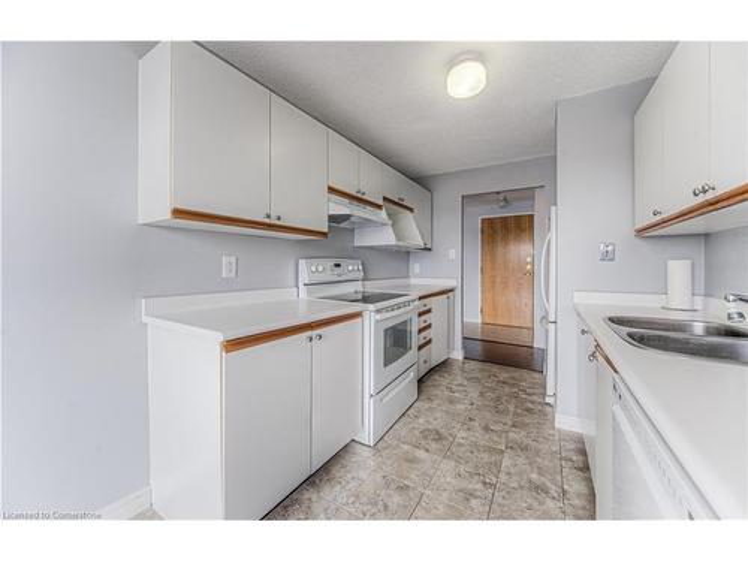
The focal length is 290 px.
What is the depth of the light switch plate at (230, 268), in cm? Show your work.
Endpoints: (229, 255), (229, 278)
Real size ~ 13.6 cm
Size in pixels = 278 - 255 = 23 px
Distance = focal length * real size / size in pixels = 290 * 13.6 / 23 = 171.5 cm
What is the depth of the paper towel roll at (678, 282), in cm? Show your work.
Endpoints: (678, 259), (680, 310)
Real size ~ 28.2 cm
Size in pixels = sqrt((680 - 678)**2 + (310 - 259)**2) = 51 px
Distance = focal length * real size / size in pixels = 290 * 28.2 / 51 = 160.4 cm
